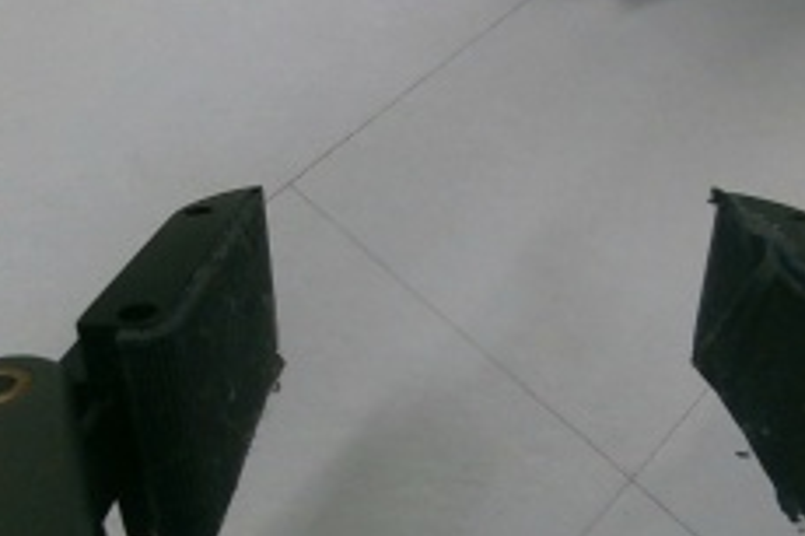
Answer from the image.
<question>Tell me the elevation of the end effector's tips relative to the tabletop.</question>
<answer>about 39 mm</answer>
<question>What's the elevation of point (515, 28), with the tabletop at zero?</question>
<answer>about 0 mm</answer>
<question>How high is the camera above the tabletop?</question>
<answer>about 134 mm</answer>
